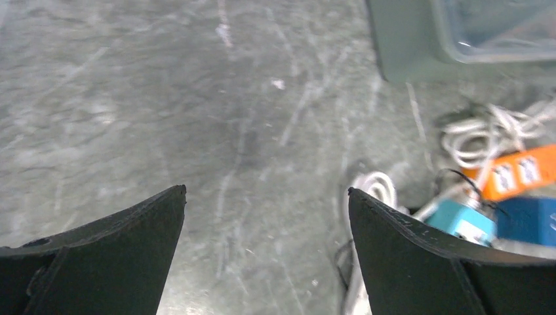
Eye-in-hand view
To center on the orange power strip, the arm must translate right.
